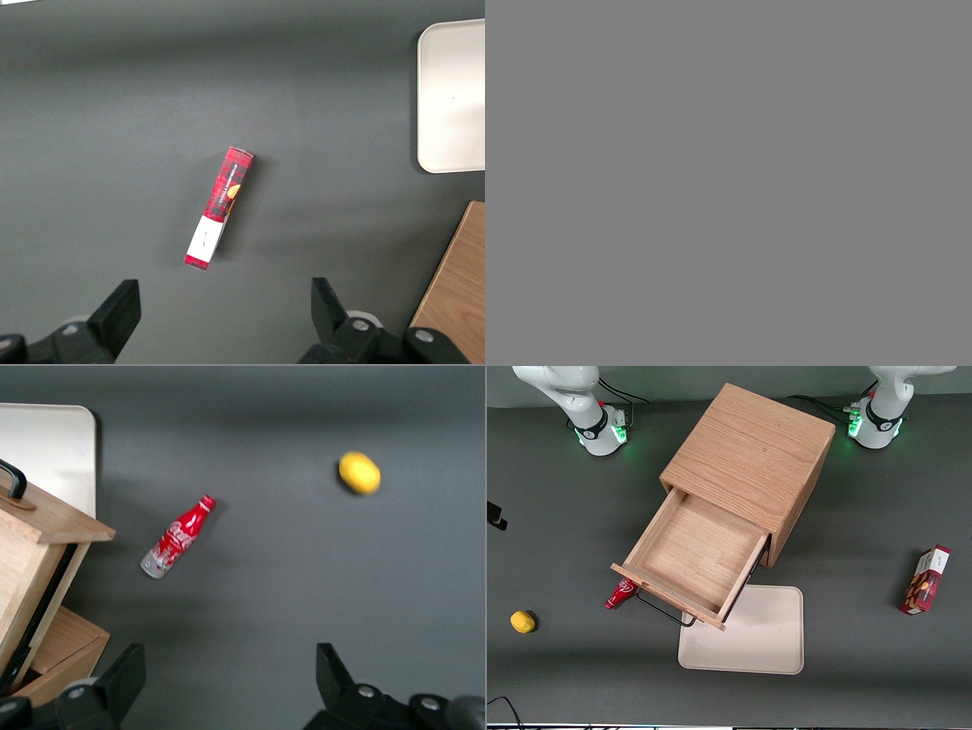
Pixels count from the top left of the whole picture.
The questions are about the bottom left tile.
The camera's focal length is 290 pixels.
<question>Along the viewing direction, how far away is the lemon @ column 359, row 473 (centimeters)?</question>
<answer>52.4 cm.</answer>
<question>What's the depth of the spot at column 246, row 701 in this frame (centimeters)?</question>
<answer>62.9 cm.</answer>
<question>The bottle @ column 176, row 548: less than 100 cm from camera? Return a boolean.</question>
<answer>True</answer>
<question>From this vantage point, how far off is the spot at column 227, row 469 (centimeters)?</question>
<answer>57.8 cm.</answer>
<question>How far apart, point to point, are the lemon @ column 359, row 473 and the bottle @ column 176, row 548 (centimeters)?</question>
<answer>36.6 cm.</answer>
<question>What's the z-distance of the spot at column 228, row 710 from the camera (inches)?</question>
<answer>24.9 in.</answer>
